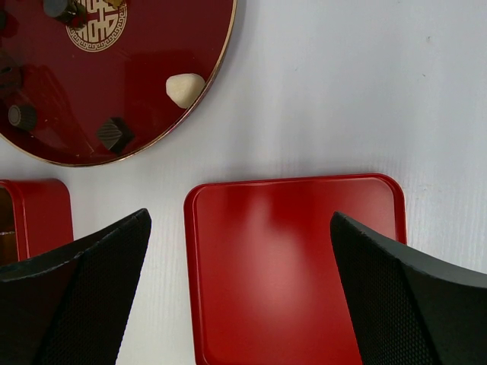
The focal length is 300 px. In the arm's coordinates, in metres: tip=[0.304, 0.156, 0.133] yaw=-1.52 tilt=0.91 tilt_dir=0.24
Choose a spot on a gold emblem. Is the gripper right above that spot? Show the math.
Gold emblem: at (102, 30)
Spot straight below the gripper: (271, 204)
Gap right in the image ≈ -0.167 m
Gap up in the image ≈ 0.168 m
Image right, in the arm's axes = (cos(yaw), sin(yaw)) = (cos(-1.52), sin(-1.52)) = (0.051, -0.999)
Image up, in the arm's axes = (-sin(yaw), cos(yaw)) = (0.999, 0.051)
Move = gap right * image right + gap up * image up = -0.167 * (0.051, -0.999) + 0.168 * (0.999, 0.051) = (0.159, 0.175) m
Target = tip + move = (0.304, 0.156) + (0.159, 0.175) = (0.463, 0.331) m
Length of the move = sqrt(0.159^2 + 0.175^2) = 0.236 m
Lined up (within 0.02 m)? 0.236 >= 0.02, so no
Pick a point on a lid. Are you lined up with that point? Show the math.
Lid: at (269, 304)
Spot straight below the gripper: (271, 204)
Gap right in the image ≈ -0.002 m
Gap up in the image ≈ -0.090 m
Image right, in the arm's axes = (cos(yaw), sin(yaw)) = (cos(-1.52), sin(-1.52)) = (0.051, -0.999)
Image up, in the arm's axes = (-sin(yaw), cos(yaw)) = (0.999, 0.051)
Move = gap right * image right + gap up * image up = -0.002 * (0.051, -0.999) + (-0.090) * (0.999, 0.051) = (-0.090, -0.003) m
Target = tip + move = (0.304, 0.156) + (-0.090, -0.003) = (0.214, 0.153) m
Length of the move = sqrt((-0.090)^2 + (-0.003)^2) = 0.090 m
Lined up (within 0.02 m)? 0.090 >= 0.02, so no
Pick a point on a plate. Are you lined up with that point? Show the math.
Plate: at (102, 71)
Spot straight below the gripper: (271, 204)
Gap right in the image ≈ -0.167 m
Gap up in the image ≈ 0.127 m
Image right, in the arm's axes = (cos(yaw), sin(yaw)) = (cos(-1.52), sin(-1.52)) = (0.051, -0.999)
Image up, in the arm's axes = (-sin(yaw), cos(yaw)) = (0.999, 0.051)
Move = gap right * image right + gap up * image up = -0.167 * (0.051, -0.999) + 0.127 * (0.999, 0.051) = (0.118, 0.173) m
Target = tip + move = (0.304, 0.156) + (0.118, 0.173) = (0.422, 0.329) m
Length of the move = sqrt(0.118^2 + 0.173^2) = 0.209 m
Lined up (within 0.02 m)? 0.209 >= 0.02, so no
